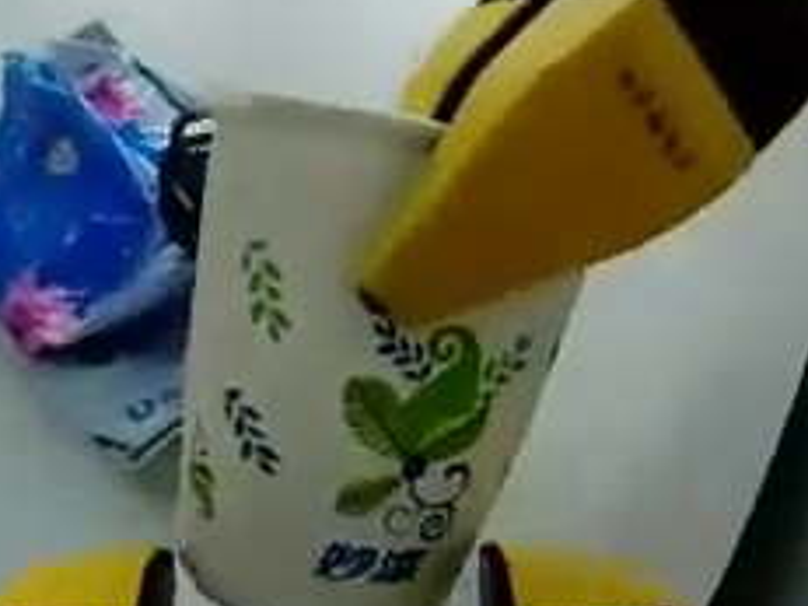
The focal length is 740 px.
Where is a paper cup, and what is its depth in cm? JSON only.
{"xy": [351, 439], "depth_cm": 9.9}
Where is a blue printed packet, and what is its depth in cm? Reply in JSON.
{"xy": [54, 250], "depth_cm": 24.3}
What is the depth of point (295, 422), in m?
0.100
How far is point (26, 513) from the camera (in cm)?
19.7
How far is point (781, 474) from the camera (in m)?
0.212
